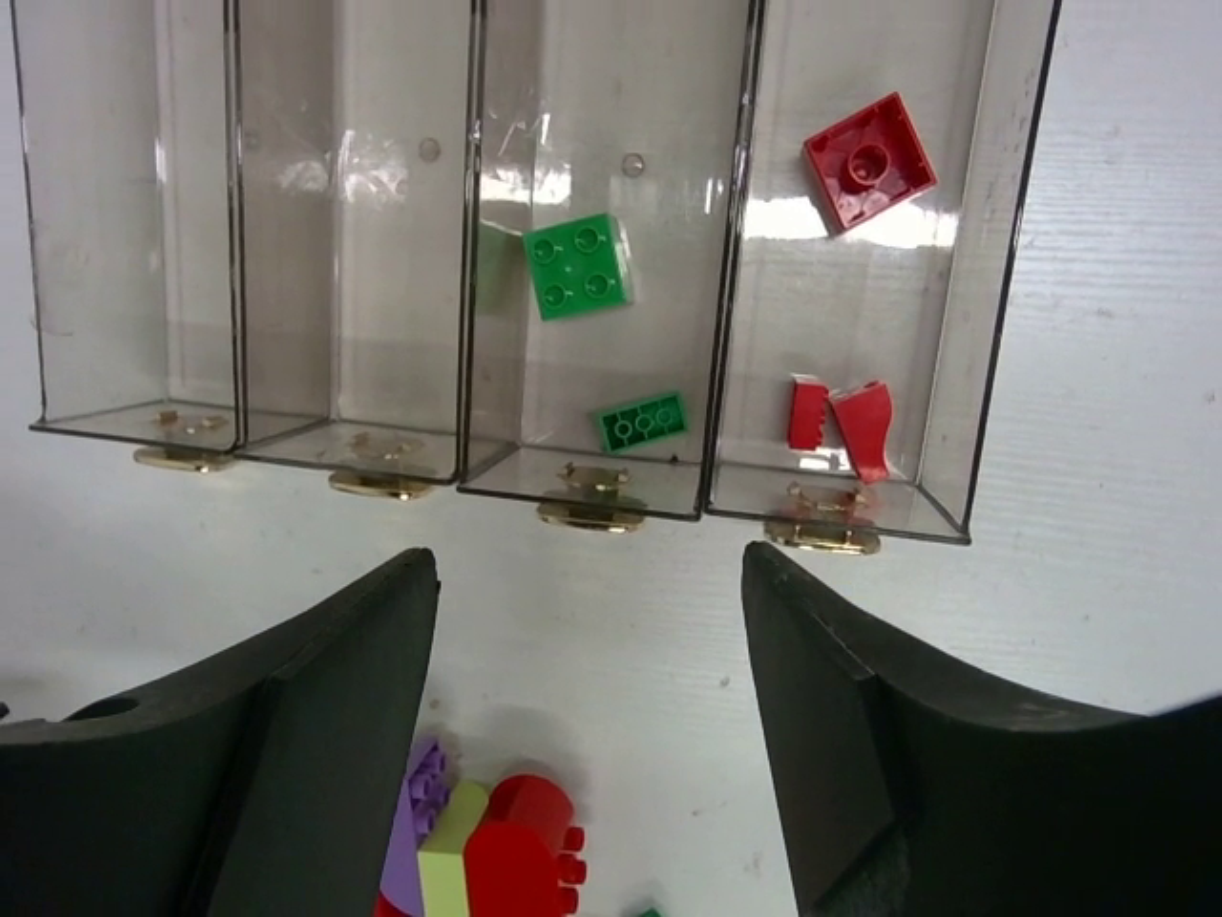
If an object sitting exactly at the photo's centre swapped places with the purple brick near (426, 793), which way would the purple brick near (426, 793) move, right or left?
Right.
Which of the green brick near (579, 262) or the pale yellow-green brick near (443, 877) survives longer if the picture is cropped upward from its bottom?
The green brick.
